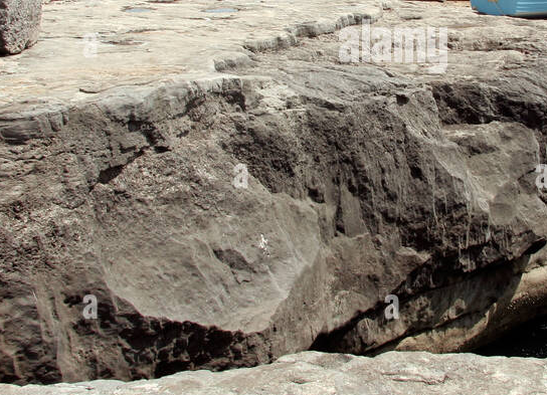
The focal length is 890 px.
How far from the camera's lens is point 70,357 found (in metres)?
8.05

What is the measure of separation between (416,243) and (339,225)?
1187 mm

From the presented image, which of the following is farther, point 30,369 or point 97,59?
point 97,59

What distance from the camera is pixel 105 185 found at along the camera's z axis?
839 cm

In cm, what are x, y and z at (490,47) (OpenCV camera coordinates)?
(347, -239, 1380)

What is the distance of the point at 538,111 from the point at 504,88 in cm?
69

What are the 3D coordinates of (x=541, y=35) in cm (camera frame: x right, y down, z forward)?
(450, -270, 1433)

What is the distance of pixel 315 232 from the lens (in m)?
9.88

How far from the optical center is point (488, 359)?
7.68 m

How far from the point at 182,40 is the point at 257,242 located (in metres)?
3.54

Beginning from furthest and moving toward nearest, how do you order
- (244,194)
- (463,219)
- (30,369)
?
(463,219)
(244,194)
(30,369)

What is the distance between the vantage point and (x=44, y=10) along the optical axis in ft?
45.8

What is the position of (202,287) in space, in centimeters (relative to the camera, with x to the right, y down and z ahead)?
(-65, 84, 869)

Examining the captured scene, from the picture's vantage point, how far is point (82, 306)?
8.12 metres

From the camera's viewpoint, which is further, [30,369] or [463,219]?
[463,219]

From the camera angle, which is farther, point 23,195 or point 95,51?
point 95,51

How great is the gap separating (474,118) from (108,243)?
5.68 metres

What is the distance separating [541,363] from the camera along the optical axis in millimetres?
7618

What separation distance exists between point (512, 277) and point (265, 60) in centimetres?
478

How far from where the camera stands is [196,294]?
863cm

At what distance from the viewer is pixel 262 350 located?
29.4 feet

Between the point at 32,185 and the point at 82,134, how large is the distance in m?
0.63

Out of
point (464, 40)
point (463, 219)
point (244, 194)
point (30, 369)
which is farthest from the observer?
point (464, 40)
